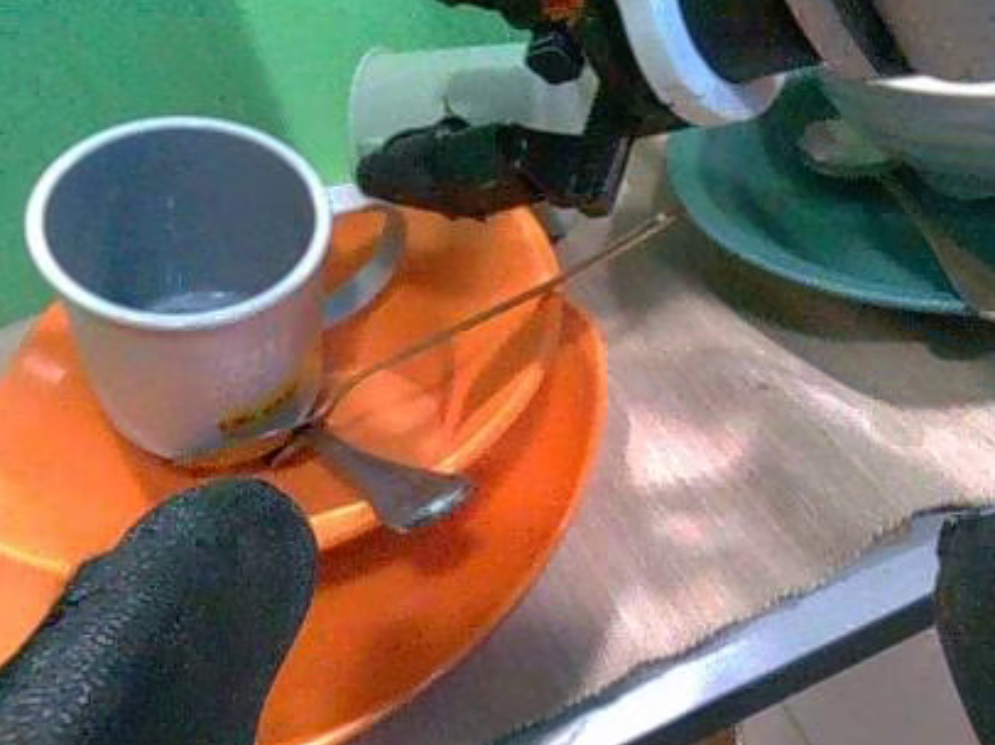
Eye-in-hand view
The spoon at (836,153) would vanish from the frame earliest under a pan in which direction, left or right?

left

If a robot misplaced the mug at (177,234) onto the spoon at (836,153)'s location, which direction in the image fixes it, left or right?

left

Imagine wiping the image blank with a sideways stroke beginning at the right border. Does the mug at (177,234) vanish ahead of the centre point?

no

